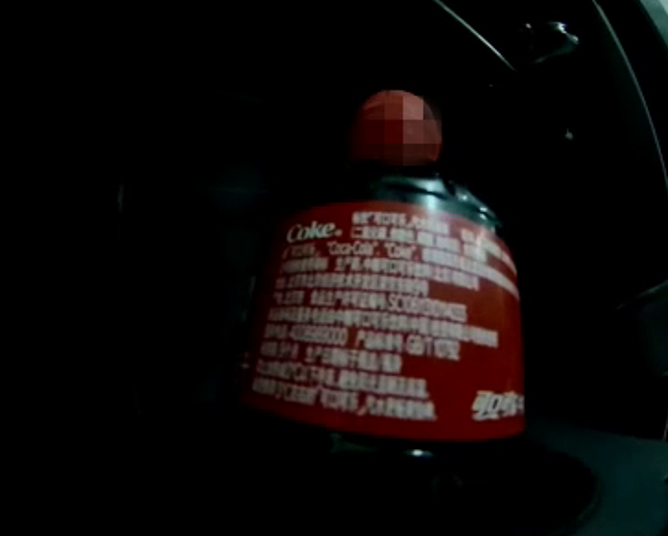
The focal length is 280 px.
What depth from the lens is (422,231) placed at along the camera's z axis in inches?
3.52

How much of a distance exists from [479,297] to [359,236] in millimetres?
46

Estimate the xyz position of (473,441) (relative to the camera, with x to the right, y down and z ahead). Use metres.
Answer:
(0.041, 0.052, 0.070)

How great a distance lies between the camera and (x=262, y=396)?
8.8 centimetres

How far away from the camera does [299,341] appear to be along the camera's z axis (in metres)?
0.087

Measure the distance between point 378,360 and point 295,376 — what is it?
0.027 meters

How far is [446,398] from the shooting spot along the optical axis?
0.073 m

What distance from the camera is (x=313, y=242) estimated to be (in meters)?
0.096

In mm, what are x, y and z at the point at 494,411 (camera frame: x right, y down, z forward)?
(51, 46, 76)

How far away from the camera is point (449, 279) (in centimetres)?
8.6

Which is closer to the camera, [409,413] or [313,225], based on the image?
[409,413]

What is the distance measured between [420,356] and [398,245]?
35 mm

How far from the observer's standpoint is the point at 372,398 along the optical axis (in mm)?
74

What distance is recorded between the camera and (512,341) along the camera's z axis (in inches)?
3.58

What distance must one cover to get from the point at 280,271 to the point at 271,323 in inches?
0.74

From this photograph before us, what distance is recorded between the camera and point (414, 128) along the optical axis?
0.111 meters

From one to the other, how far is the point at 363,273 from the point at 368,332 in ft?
0.061

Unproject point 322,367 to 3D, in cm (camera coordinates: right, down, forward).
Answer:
(-0.3, 3.0, 8.1)

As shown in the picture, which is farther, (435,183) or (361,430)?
(435,183)

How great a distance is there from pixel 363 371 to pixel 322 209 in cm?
5.7
